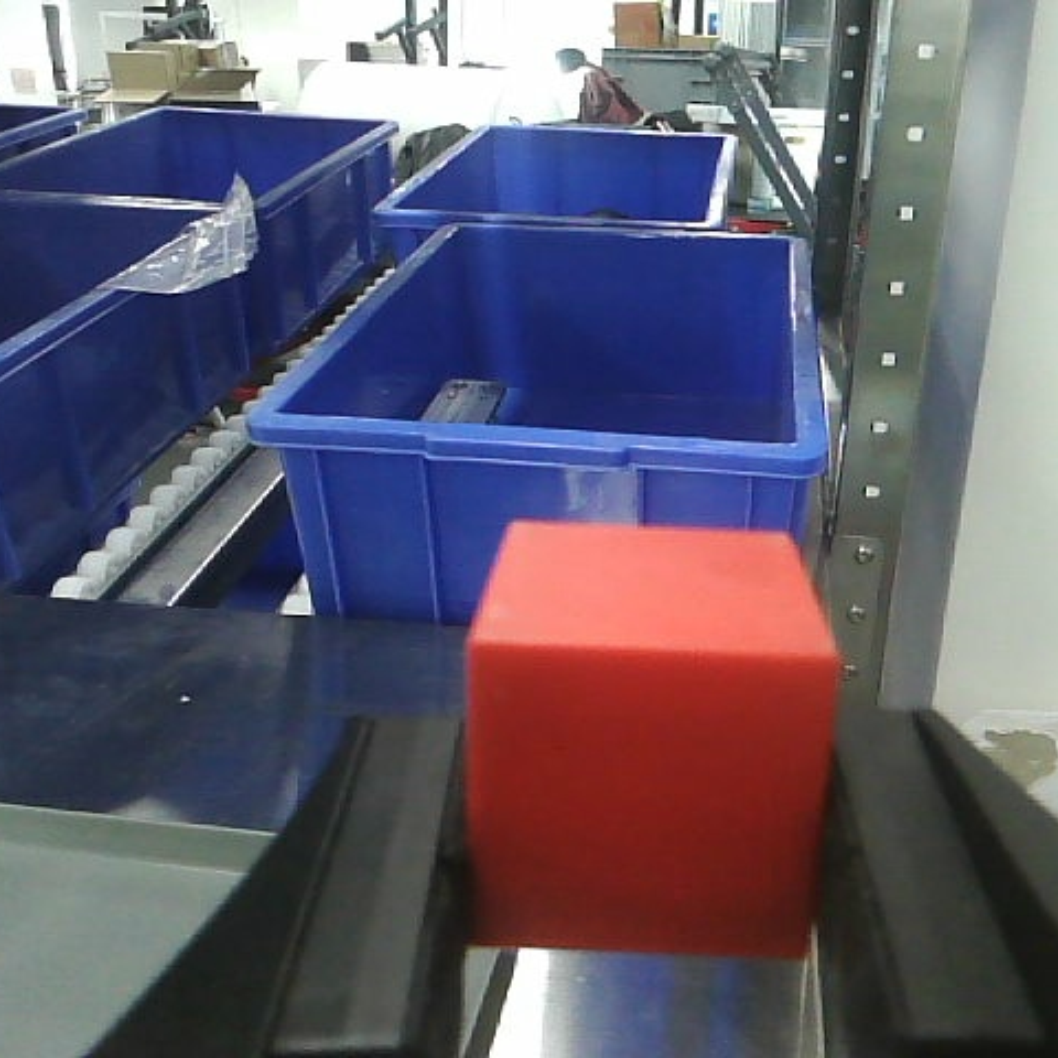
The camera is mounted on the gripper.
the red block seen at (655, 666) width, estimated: 3.2 cm
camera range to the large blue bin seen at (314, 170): 119.7 cm
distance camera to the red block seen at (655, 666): 9.3 cm
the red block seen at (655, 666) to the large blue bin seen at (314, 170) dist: 121.7 cm
